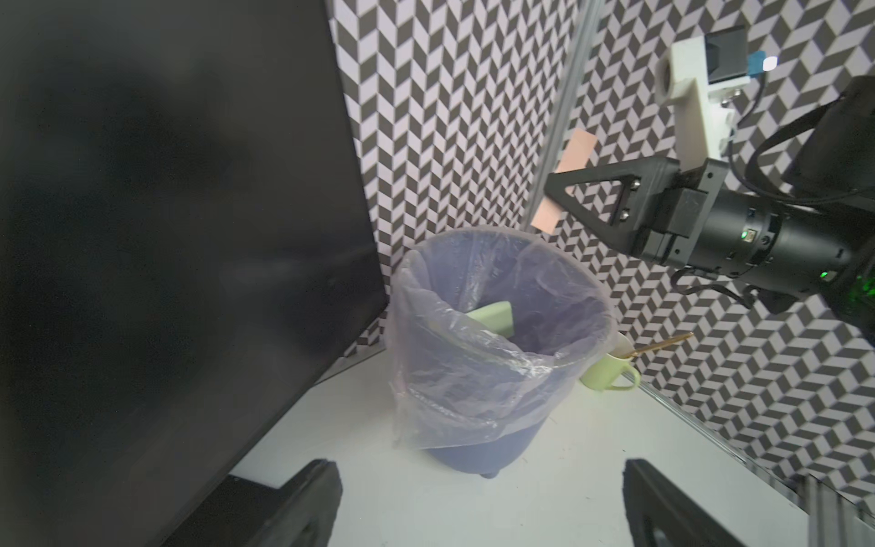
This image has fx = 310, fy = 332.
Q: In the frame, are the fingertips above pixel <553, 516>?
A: Yes.
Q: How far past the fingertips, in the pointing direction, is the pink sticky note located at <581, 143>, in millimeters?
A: 200 mm.
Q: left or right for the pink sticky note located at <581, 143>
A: Right.
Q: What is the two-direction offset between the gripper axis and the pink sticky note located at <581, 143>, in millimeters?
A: 99 mm right; 74 mm up.
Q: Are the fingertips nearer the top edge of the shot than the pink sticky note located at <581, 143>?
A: No.
